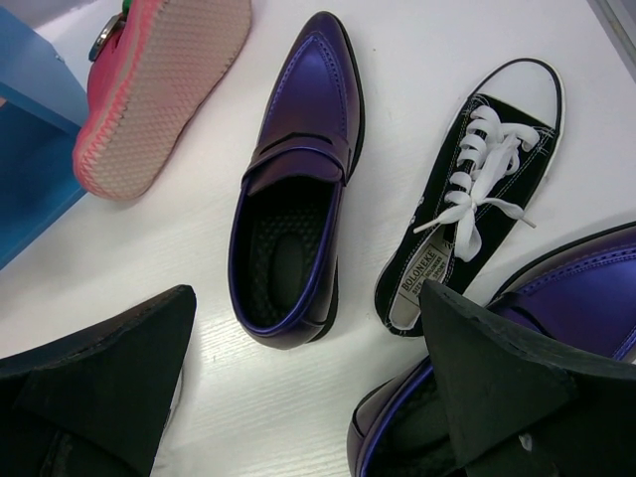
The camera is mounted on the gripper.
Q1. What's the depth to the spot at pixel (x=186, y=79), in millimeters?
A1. 378 millimeters.

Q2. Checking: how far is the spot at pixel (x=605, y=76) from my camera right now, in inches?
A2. Close to 13.4 inches.

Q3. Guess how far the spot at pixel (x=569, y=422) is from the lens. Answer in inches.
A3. Maybe 2.4 inches.

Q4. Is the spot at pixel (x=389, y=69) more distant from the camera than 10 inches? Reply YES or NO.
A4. YES

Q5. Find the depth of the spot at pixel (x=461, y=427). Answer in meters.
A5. That's 0.108 meters.

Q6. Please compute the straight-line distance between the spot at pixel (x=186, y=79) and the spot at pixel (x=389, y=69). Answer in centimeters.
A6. Roughly 19.7 centimeters.

